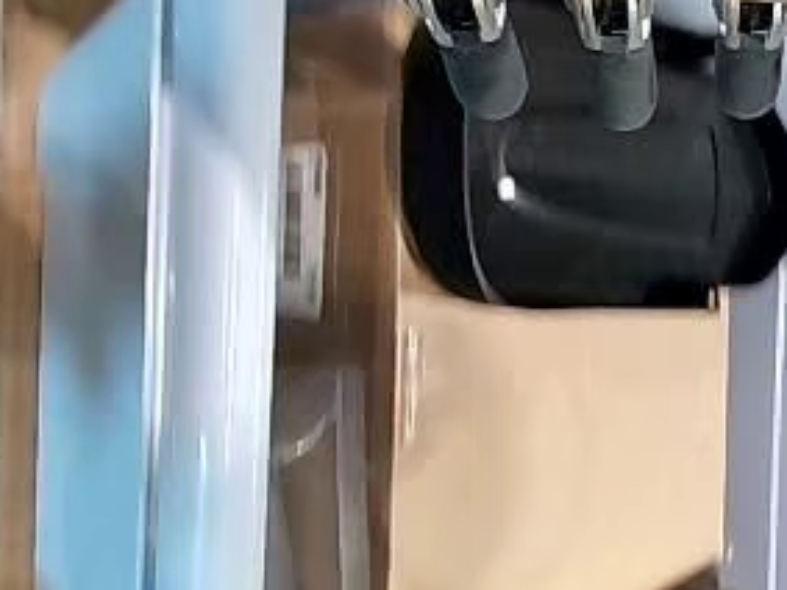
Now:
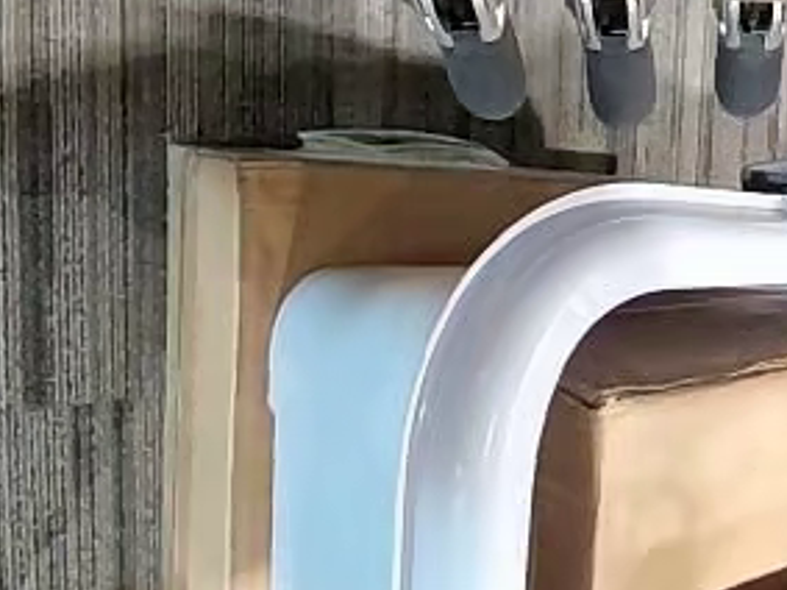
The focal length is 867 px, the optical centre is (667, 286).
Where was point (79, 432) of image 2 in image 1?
out of view
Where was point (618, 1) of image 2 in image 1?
on the gripper
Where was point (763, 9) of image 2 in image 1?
on the gripper
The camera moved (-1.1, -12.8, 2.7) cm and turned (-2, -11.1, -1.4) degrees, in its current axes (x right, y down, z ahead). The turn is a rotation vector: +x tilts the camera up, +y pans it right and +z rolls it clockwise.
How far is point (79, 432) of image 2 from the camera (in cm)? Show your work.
Same point in image 1: out of view, so can't triangulate
Depth by eye: about 55.7 cm
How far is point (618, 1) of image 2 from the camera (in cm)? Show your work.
Same point in image 1: it moves with the camera, so can't triangulate
Depth by eye: about 16.1 cm
